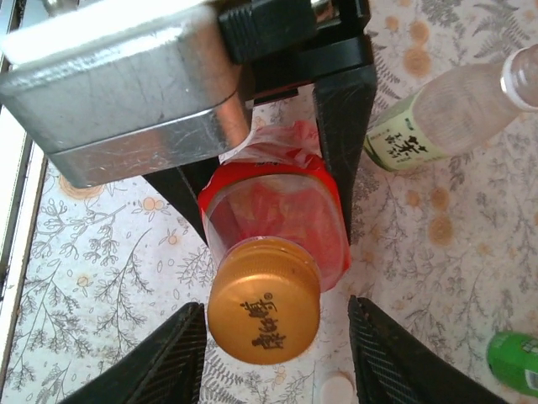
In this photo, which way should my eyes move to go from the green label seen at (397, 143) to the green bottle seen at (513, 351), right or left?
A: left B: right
B
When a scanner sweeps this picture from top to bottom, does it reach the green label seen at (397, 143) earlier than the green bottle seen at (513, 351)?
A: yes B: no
A
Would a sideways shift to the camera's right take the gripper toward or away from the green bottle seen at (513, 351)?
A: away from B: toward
B
